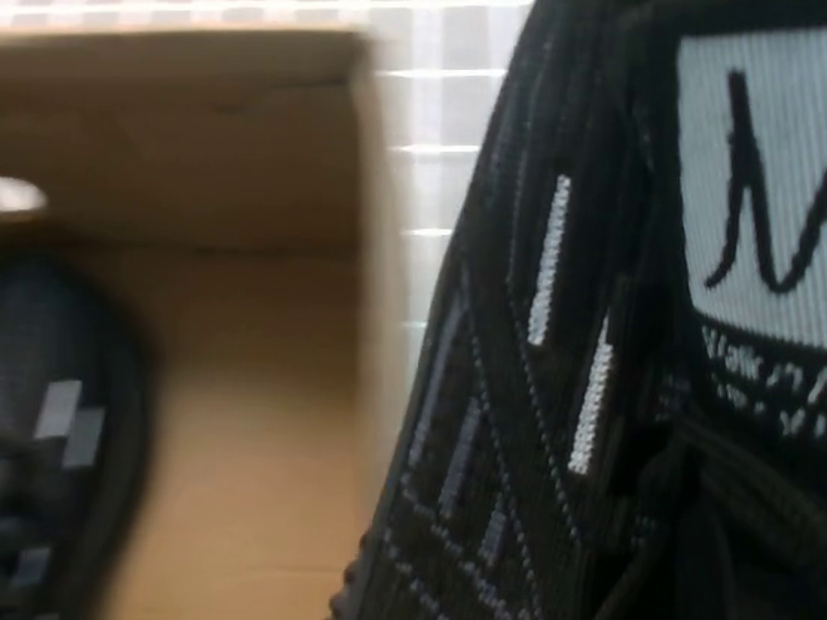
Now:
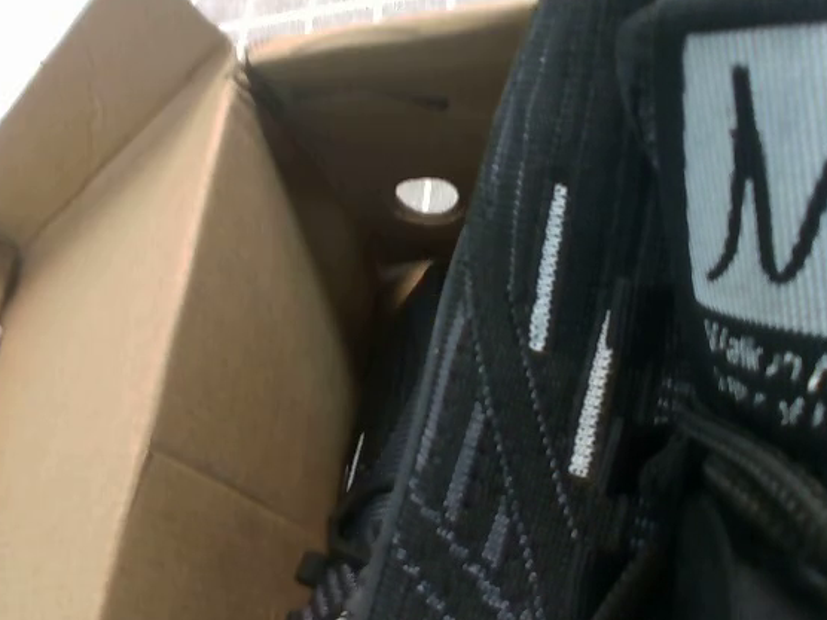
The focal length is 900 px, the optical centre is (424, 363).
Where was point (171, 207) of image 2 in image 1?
out of view
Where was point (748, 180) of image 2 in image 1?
moved
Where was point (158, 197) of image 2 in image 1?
out of view
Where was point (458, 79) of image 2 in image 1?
[6, 90]
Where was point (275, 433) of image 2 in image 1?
out of view
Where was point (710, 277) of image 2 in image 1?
moved
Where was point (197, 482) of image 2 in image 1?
out of view
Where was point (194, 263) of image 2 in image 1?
out of view
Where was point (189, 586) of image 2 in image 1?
out of view
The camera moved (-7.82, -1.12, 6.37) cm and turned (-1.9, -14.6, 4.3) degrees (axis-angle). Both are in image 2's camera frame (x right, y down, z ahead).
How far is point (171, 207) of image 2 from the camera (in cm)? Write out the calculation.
Match in image 1: out of view, so can't triangulate
Depth ≈ 29.5 cm
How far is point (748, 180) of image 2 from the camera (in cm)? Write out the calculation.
Match in image 1: it moved, so can't triangulate
Depth ≈ 9.0 cm
